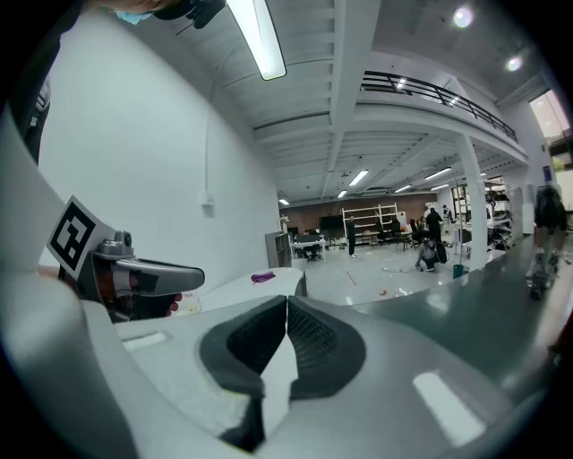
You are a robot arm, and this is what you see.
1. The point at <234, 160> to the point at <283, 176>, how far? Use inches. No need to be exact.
105 inches
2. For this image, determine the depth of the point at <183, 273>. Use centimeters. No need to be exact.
The depth is 13 centimeters.
